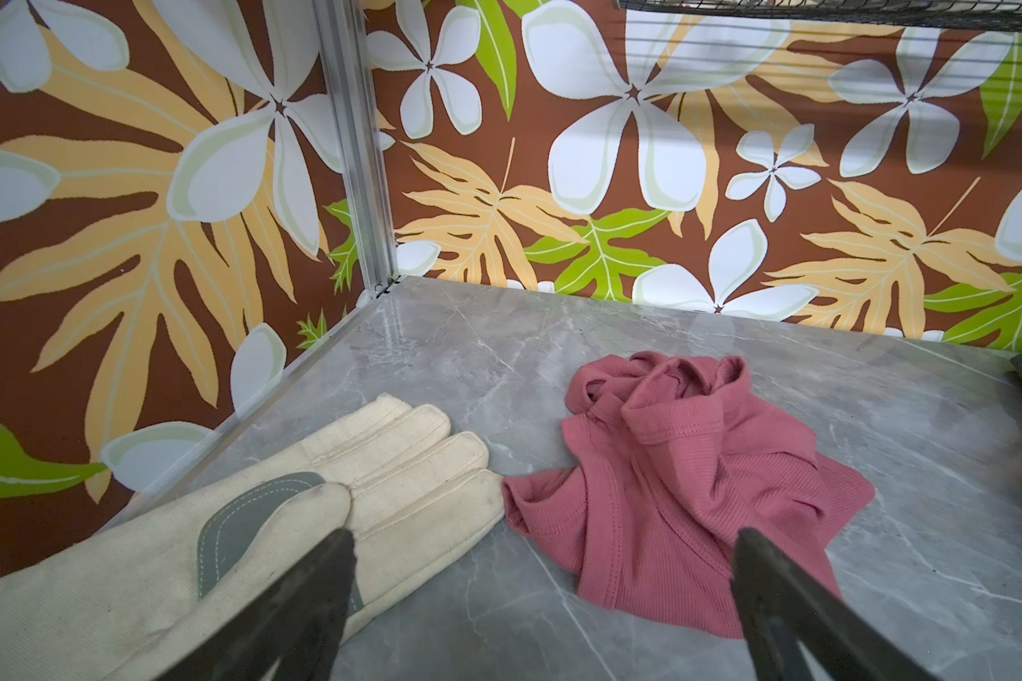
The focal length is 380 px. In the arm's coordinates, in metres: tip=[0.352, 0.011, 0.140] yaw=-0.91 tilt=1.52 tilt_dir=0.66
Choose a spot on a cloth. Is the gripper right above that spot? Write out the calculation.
Cloth: pixel (679, 477)
Going straight down, the gripper lands: below the picture
Gap right in the picture: about 0.076 m
Gap up in the picture: about 0.081 m
Picture right, in the arm's axes = (cos(yaw), sin(yaw)) = (cos(-0.91), sin(-0.91)) = (0.614, -0.790)
Picture up, in the arm's axes = (-sin(yaw), cos(yaw)) = (0.790, 0.614)
Move = gap right * picture right + gap up * picture up = 0.076 * (0.614, -0.790) + 0.081 * (0.790, 0.614) = (0.111, -0.010) m
Goal = tip + move = (0.352, 0.011) + (0.111, -0.010) = (0.463, 0.001) m
Length of the move = sqrt(0.111^2 + (-0.010)^2) = 0.111 m
Lined up (within 0.02 m)? 0.111 >= 0.02, so no
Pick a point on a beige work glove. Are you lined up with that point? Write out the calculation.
Beige work glove: pixel (296, 501)
Going straight down, the gripper lands: below the picture
Gap right in the picture: about -0.136 m
Gap up in the picture: about 0.094 m
Picture right, in the arm's axes = (cos(yaw), sin(yaw)) = (cos(-0.91), sin(-0.91)) = (0.614, -0.790)
Picture up, in the arm's axes = (-sin(yaw), cos(yaw)) = (0.790, 0.614)
Move = gap right * picture right + gap up * picture up = -0.136 * (0.614, -0.790) + 0.094 * (0.790, 0.614) = (-0.009, 0.165) m
Goal = tip + move = (0.352, 0.011) + (-0.009, 0.165) = (0.343, 0.176) m
Length of the move = sqrt((-0.009)^2 + 0.165^2) = 0.165 m
Lined up (within 0.02 m)? 0.165 >= 0.02, so no
